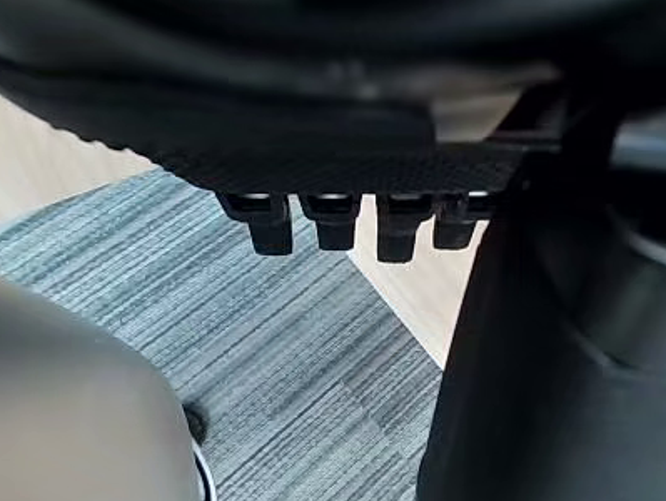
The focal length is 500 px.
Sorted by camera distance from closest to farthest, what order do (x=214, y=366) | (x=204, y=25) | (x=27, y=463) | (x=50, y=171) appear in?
(x=204, y=25) < (x=27, y=463) < (x=50, y=171) < (x=214, y=366)

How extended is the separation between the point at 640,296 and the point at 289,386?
0.600 meters

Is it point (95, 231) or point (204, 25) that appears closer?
point (204, 25)

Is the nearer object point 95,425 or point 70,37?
point 70,37

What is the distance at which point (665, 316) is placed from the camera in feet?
0.137

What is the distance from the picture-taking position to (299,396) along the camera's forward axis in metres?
0.611

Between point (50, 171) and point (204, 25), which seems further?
point (50, 171)

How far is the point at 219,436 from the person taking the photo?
1.888ft

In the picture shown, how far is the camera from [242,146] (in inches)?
2.50

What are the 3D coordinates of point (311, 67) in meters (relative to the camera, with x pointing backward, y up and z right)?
(-0.049, 0.016, -0.002)

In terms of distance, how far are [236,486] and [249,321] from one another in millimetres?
201

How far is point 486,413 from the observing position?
55 mm

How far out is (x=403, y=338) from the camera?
0.667 metres

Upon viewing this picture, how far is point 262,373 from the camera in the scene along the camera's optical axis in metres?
0.610

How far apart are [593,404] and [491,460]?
0.014 m

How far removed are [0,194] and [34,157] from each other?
60mm

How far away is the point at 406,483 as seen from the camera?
608 mm

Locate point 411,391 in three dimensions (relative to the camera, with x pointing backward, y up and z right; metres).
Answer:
(-0.647, -0.188, 0.106)

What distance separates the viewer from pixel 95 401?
0.282 feet

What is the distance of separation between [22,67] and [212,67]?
20mm

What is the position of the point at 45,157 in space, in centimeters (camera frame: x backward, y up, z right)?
(-48.8, 8.1, -25.9)

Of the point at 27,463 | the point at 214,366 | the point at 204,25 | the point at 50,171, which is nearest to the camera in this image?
the point at 204,25

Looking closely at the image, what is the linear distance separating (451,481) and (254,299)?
589 millimetres
